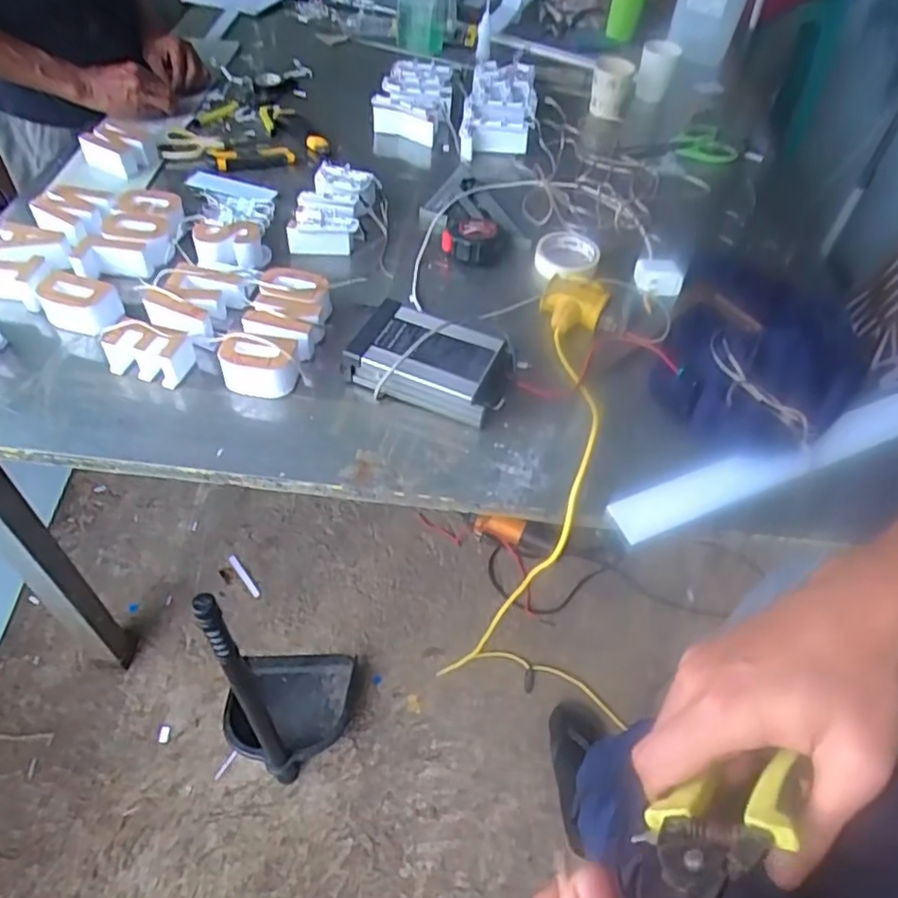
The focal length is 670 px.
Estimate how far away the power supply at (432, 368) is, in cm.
78.8
